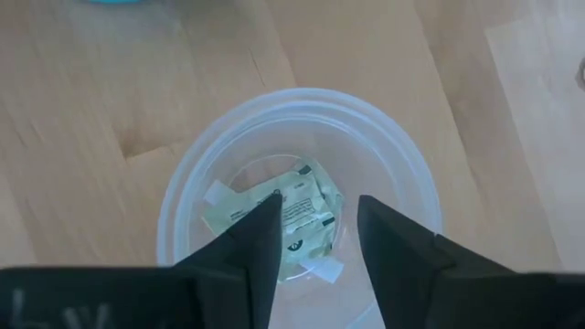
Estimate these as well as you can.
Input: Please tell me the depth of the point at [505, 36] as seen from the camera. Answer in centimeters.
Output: 19.9 cm
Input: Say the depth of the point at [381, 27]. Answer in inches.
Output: 6.9 in
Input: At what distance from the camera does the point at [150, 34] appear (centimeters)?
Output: 14.3 cm
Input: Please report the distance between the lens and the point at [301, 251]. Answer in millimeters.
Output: 147 mm
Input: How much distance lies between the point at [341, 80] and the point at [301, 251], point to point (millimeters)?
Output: 96 mm
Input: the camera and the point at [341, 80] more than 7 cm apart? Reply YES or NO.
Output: YES
